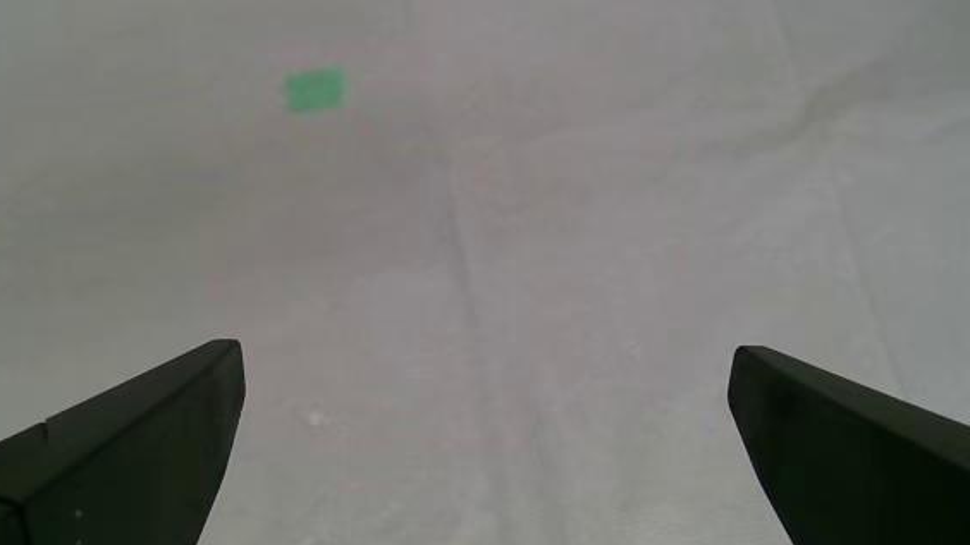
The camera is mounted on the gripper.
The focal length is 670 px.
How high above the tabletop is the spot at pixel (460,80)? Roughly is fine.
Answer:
0 cm
